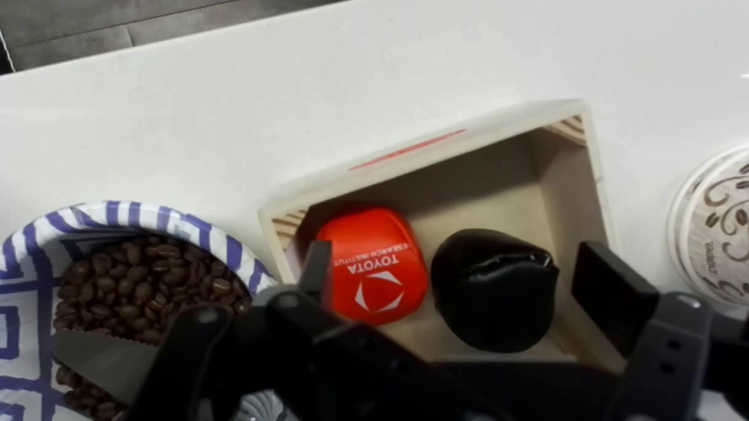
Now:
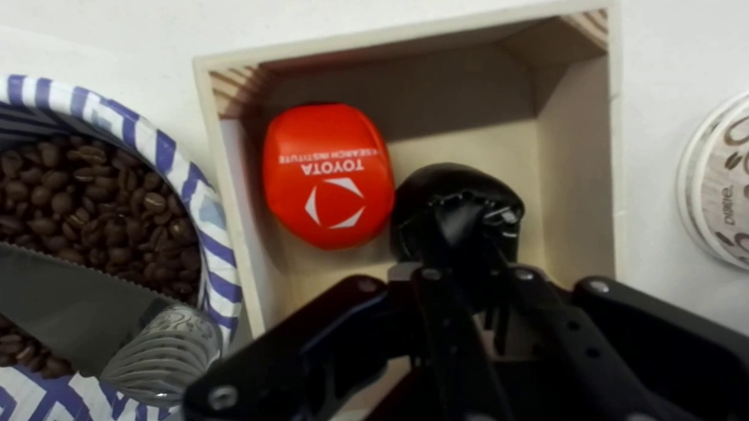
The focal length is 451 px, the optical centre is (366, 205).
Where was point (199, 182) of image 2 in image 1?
[263, 275]
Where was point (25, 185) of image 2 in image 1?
[113, 279]
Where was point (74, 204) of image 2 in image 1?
[153, 291]
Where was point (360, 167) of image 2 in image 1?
[395, 260]
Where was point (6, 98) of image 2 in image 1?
[105, 221]
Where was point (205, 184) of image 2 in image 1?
[269, 277]
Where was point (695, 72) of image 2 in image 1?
[676, 139]
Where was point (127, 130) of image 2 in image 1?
[203, 239]
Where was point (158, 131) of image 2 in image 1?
[228, 236]
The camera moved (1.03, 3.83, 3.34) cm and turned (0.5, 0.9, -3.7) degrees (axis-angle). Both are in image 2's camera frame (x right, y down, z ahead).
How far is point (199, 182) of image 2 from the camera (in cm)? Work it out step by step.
In image 1: (263, 275)
Lens distortion: small
Without the rotation = (263, 275) rotated by (-0.5, -0.9, 3.7) degrees = (251, 272)
Parallax in y = 272 - 182 = 90 px
Pixels from centre = 272 - 205 = 67 px
Depth = (focal length × move down - pixels from centre × move ahead) / parallax = (451 × 3.83 - 67 × 3.34) / 90 = (1727.33 - 223.78) / 90 = 1503.55 / 90 = 16.7 cm
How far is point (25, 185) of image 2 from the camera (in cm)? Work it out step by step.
In image 1: (113, 279)
Lens distortion: small
Without the rotation = (113, 279) rotated by (-0.5, -0.9, 3.7) degrees = (99, 267)
Parallax in y = 267 - 185 = 82 px
Pixels from centre = 267 - 205 = 62 px
Depth = (focal length × move down - pixels from centre × move ahead) / parallax = (451 × 3.83 - 62 × 3.34) / 82 = (1727.33 - 207.08) / 82 = 1520.25 / 82 = 18.5 cm
